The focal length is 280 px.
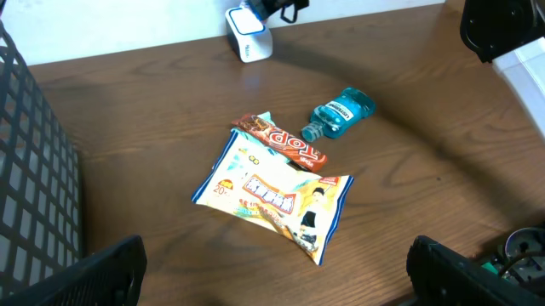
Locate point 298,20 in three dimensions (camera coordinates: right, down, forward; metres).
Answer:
(0.071, -0.398, 0.826)

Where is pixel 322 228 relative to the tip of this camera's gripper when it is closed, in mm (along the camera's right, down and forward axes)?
(68, 71, 292)

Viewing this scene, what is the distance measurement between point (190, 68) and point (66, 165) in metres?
0.369

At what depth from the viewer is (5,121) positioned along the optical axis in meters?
0.245

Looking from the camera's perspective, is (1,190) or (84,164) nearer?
(1,190)

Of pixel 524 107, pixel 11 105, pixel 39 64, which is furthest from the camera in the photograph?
pixel 39 64

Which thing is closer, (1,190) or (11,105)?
(1,190)

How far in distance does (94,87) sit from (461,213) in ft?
2.495

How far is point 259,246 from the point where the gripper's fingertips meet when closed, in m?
0.328

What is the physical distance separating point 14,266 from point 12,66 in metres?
0.206

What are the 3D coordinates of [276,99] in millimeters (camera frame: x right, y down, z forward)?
(4, -120, 611)

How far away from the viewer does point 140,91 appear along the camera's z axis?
0.600 metres

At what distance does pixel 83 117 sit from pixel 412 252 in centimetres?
62.6

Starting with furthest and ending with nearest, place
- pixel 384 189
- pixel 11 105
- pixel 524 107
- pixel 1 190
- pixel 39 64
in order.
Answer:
pixel 39 64
pixel 384 189
pixel 524 107
pixel 11 105
pixel 1 190

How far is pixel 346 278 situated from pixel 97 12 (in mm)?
738

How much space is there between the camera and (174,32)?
71.0 centimetres

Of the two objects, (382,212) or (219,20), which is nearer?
(382,212)

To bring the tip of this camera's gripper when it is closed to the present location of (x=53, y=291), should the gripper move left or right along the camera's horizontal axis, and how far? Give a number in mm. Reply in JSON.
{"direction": "left", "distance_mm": 49}

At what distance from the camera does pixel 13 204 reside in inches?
8.92

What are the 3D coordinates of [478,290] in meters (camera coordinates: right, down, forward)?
(0.047, 0.032, 0.063)

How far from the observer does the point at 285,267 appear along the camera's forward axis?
0.390m

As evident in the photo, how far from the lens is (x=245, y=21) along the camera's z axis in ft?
2.199

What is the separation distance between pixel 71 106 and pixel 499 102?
0.958 meters

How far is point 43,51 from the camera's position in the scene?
62.8 centimetres

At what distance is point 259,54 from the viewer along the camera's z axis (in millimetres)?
687

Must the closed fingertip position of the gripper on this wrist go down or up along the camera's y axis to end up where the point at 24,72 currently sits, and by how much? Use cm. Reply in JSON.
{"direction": "up", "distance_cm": 12.6}

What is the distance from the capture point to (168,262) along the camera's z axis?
0.383 metres
